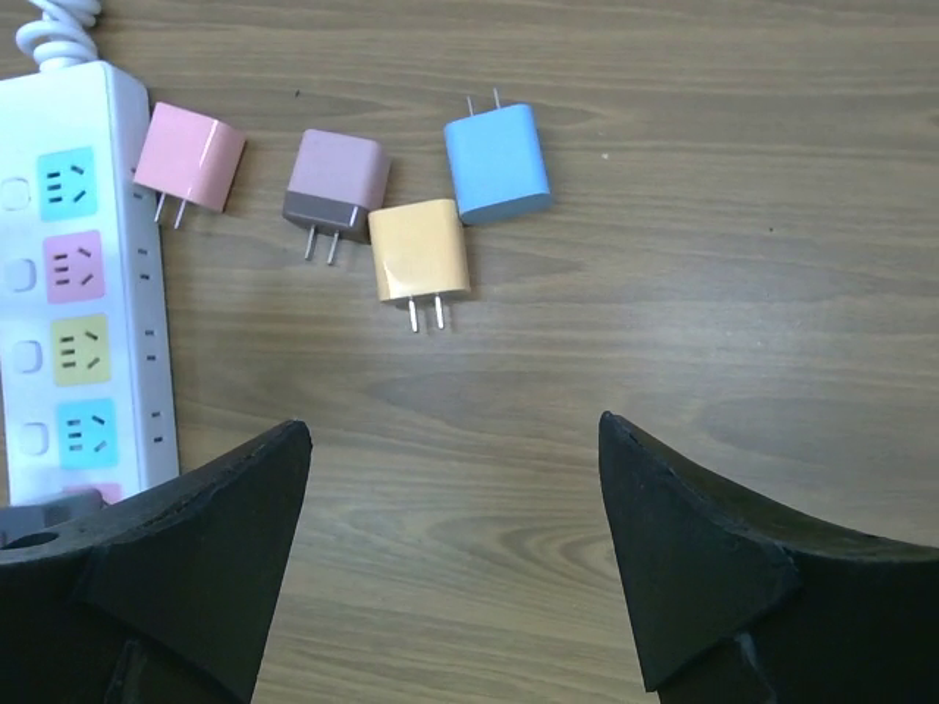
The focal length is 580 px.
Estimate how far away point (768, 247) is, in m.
0.27
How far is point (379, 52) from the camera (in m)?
0.29
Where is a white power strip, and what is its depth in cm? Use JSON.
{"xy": [90, 417], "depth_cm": 28.3}
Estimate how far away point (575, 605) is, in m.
0.28
